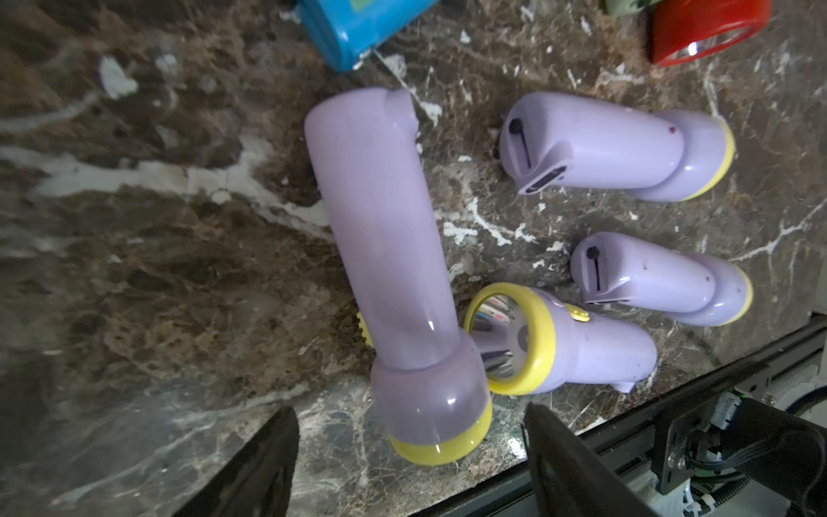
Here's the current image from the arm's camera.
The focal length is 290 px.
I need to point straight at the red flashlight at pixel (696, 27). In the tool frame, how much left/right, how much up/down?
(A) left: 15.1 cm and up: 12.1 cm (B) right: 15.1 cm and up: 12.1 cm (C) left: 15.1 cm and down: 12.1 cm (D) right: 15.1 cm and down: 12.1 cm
(B)
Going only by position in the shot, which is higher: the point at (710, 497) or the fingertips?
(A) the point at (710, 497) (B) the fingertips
(B)
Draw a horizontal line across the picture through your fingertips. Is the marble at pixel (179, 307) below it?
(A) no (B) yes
(A)
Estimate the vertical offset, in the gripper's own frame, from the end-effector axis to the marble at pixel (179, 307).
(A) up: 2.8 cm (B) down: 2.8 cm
(A)
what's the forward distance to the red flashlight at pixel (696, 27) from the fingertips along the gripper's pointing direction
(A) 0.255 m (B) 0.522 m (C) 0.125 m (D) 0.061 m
(C)
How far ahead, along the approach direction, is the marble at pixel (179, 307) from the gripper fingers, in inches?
0.8 in
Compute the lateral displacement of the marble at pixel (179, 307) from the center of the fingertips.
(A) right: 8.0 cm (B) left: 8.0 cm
(B)
